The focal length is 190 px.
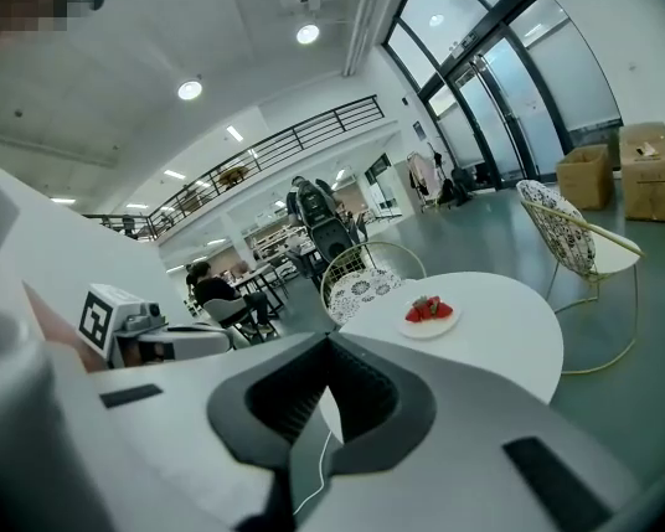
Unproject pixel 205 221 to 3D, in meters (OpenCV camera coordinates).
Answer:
(-3.397, -1.125, 4.360)

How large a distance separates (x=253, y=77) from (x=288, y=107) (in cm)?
120.5

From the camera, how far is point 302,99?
392.1cm

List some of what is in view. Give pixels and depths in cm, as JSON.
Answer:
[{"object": "plate", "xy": [431, 326], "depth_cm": 37.2}]

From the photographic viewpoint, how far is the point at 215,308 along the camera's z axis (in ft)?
6.115

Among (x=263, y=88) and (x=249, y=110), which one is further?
(x=249, y=110)

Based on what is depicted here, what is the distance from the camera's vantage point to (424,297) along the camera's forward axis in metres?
0.431

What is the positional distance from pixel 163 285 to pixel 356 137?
5.515 metres

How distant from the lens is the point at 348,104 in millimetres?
4045

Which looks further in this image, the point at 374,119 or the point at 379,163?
the point at 379,163

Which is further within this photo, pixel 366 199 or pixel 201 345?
pixel 366 199

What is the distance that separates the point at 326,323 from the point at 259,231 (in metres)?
3.821

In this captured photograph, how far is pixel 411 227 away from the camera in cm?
388.2

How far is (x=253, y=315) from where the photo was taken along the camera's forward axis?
2317 millimetres

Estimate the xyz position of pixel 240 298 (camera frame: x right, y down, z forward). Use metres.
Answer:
(-1.044, 0.381, 2.017)

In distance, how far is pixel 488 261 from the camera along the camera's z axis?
1672mm

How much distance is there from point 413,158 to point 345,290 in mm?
4273

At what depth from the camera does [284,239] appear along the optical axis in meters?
4.852
